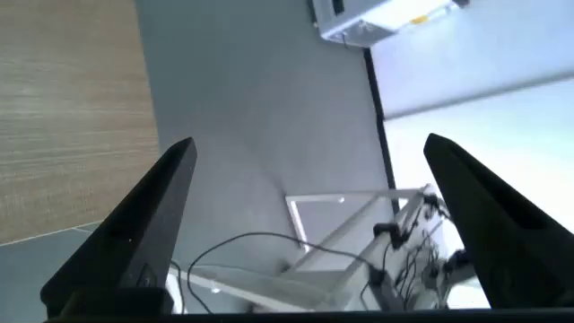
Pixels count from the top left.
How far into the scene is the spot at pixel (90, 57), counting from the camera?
0.358 m
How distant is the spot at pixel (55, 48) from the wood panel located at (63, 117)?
0.079 m
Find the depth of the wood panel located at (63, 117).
0.331 m
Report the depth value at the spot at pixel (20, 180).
0.297 m
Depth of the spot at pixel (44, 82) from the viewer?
0.322 m
